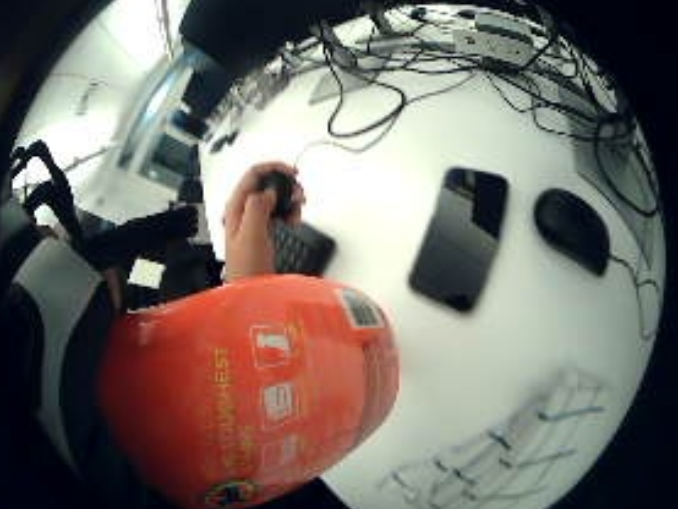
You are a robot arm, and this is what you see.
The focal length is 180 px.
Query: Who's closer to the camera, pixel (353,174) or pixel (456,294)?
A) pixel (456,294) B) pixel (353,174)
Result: A
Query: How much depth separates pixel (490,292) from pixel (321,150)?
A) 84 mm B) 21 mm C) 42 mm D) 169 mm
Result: D
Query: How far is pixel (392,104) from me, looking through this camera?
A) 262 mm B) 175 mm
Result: A
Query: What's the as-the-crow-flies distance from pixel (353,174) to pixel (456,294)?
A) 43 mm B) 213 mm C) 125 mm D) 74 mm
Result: B
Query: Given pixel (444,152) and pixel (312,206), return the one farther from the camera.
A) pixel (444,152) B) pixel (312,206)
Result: B
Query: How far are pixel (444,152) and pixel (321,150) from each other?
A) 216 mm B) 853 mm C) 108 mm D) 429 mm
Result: A
